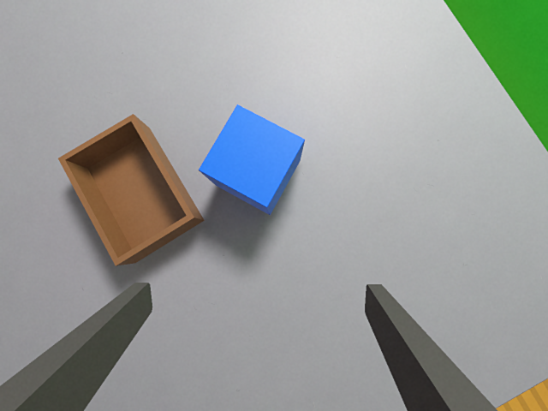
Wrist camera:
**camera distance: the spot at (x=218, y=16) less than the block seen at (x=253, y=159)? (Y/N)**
N

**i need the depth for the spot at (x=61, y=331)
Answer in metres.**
0.257 m

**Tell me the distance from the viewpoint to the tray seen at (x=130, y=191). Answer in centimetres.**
26.8 cm

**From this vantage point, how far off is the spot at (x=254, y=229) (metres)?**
0.264 m

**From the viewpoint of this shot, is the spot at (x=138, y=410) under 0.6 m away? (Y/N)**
Y

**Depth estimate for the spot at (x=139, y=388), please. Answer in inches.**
9.8 in

